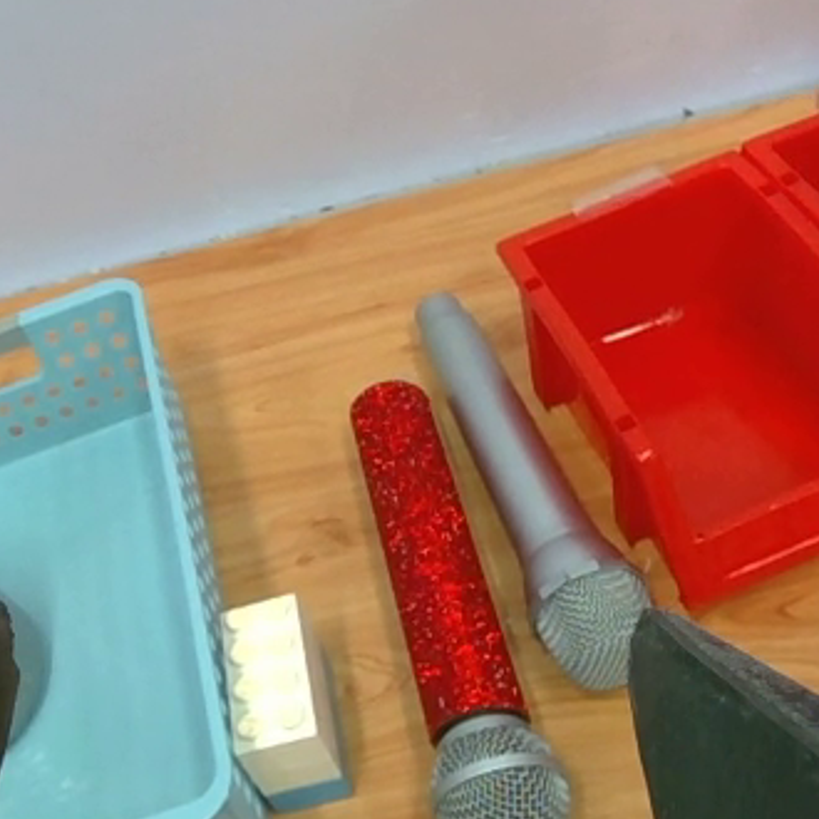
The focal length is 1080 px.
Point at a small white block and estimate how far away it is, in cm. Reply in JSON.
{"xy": [284, 696], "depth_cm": 40.0}
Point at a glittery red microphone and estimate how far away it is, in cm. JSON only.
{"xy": [440, 596], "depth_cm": 43.1}
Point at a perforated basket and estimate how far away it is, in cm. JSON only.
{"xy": [80, 398], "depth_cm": 57.8}
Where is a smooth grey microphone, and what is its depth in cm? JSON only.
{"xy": [527, 497], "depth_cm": 45.5}
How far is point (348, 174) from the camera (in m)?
0.663
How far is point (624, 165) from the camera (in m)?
0.617
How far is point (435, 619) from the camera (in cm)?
42.6
